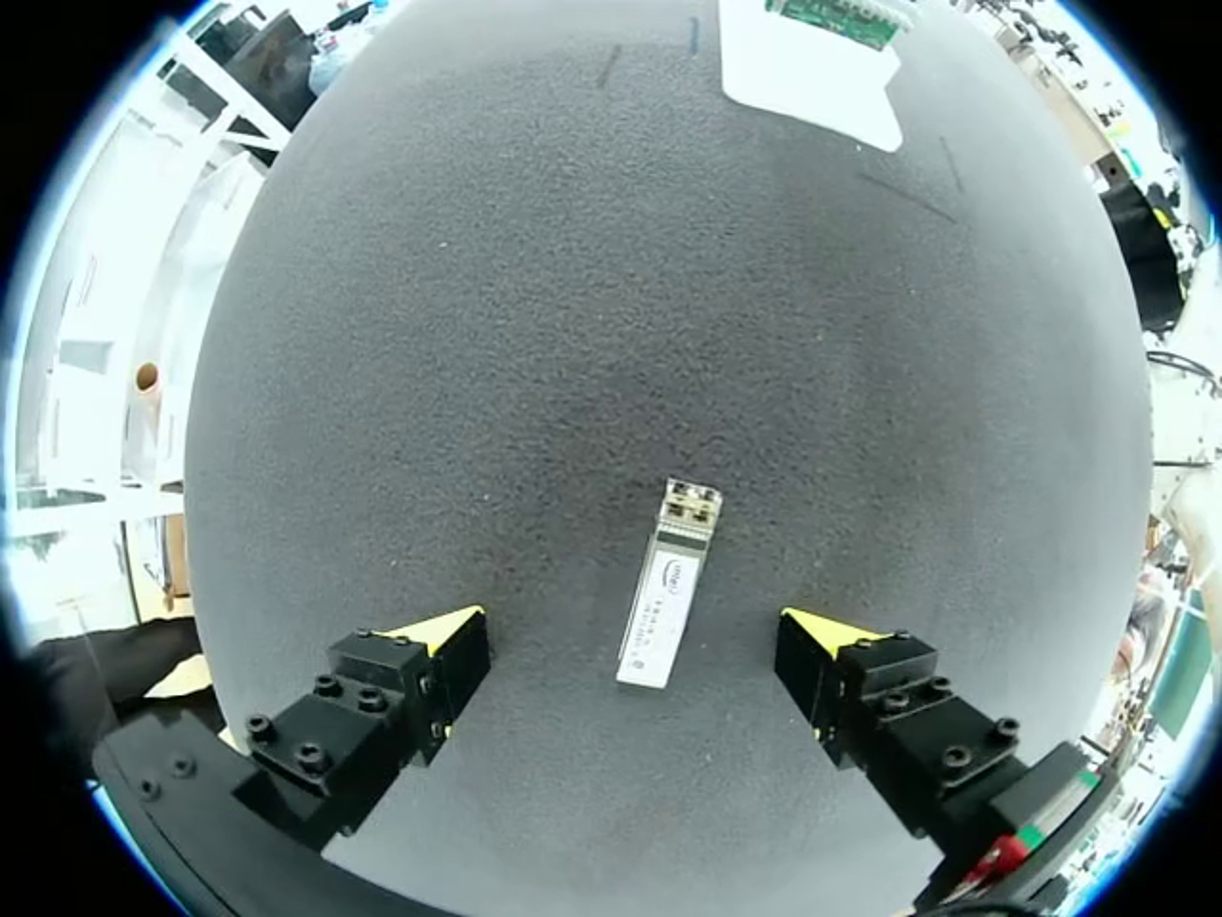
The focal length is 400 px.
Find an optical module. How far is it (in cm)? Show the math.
Pixel: (667, 608)
Edge pixels: (640, 577), (693, 593)
Span in the image = sqrt((693 - 640)**2 + (593 - 577)**2) = 55 px
Physical span ~ 1.4 cm
Depth = focal length * physical span / span in the image = 400 * 1.4 / 55 = 10.2 cm
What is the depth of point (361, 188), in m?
0.10
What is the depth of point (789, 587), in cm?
10.5
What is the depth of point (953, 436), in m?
0.10
